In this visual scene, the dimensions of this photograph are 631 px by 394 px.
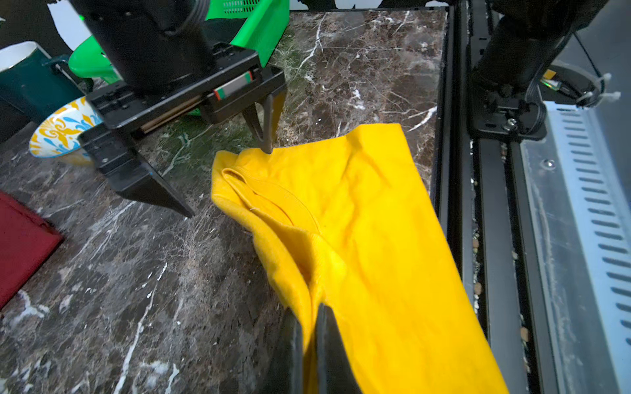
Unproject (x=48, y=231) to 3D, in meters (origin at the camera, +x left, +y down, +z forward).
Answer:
(0.305, 0.044, 0.256)

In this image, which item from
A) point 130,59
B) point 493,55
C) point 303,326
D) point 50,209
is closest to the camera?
point 303,326

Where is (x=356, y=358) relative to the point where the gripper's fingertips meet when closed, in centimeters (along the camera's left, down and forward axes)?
(-3.1, 5.3, 5.1)

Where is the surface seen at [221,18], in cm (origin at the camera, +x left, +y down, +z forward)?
(20.1, -36.5, 49.7)

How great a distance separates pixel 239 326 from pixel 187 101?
0.173m

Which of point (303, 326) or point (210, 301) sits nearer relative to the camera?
point (303, 326)

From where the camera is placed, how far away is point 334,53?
1.300ft

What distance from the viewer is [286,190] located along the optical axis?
0.761 ft

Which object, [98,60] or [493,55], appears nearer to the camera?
[493,55]

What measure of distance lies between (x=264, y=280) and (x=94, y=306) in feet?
0.571

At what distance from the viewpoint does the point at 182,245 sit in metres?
0.241

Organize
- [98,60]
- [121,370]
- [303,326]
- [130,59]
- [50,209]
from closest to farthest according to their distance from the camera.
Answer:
[303,326], [130,59], [121,370], [50,209], [98,60]

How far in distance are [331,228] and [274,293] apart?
76 mm

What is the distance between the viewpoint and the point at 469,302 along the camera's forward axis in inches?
6.52

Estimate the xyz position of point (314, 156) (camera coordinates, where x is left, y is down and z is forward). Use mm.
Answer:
(-5, -38, 255)

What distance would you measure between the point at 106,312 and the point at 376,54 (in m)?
0.481

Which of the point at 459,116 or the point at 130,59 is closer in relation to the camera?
the point at 130,59

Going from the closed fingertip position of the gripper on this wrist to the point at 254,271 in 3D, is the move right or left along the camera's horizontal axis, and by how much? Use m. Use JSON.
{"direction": "left", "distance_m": 0.055}

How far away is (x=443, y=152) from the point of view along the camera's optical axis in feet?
0.855

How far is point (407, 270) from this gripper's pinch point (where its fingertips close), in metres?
0.117

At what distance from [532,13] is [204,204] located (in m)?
0.384

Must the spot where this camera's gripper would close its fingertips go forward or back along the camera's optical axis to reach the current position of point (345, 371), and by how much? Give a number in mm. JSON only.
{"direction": "back", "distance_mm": 34}

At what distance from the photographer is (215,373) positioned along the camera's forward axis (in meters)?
0.178

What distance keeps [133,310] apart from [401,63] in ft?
1.506

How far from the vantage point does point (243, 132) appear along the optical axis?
1.059 feet

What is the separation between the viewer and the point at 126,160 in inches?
5.29

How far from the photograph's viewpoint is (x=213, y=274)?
8.68 inches
